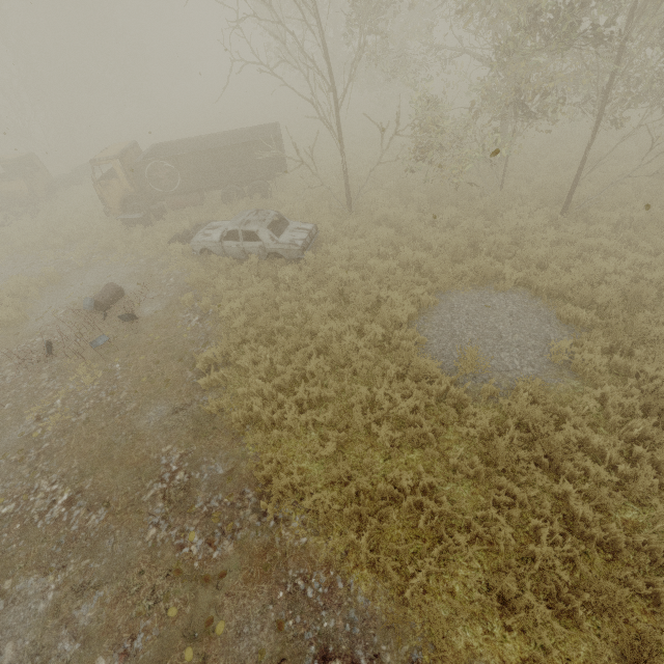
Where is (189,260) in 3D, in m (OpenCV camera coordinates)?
(-5.16, -2.57, 12.02)

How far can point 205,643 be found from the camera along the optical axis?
14.5ft

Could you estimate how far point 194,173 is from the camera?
45.8 ft

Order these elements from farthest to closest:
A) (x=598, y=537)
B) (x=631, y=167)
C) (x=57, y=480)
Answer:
(x=631, y=167) → (x=57, y=480) → (x=598, y=537)

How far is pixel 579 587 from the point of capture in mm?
4355

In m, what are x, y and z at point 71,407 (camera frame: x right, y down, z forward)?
(-6.10, 1.76, 7.77)

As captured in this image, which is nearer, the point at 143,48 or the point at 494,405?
the point at 494,405

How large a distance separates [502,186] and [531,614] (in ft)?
39.3

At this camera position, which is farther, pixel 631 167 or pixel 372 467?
pixel 631 167

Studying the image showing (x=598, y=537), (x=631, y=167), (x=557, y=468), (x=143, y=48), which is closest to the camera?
(x=598, y=537)

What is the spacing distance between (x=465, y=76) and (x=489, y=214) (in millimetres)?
5308

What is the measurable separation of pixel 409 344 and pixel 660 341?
4612 millimetres

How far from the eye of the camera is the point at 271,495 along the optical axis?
18.8 ft

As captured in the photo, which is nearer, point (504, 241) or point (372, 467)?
point (372, 467)

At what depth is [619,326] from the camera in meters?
6.64

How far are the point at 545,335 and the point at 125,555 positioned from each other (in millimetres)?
9130

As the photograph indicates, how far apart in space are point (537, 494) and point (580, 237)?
7.91 m

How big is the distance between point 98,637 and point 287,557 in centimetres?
275

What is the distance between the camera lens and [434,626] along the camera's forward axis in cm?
416

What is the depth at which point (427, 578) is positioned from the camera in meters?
4.62

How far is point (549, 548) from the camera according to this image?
421cm

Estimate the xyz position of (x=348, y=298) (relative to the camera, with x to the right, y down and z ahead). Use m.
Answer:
(0.46, -0.96, 9.41)

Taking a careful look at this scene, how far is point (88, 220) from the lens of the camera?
50.6ft
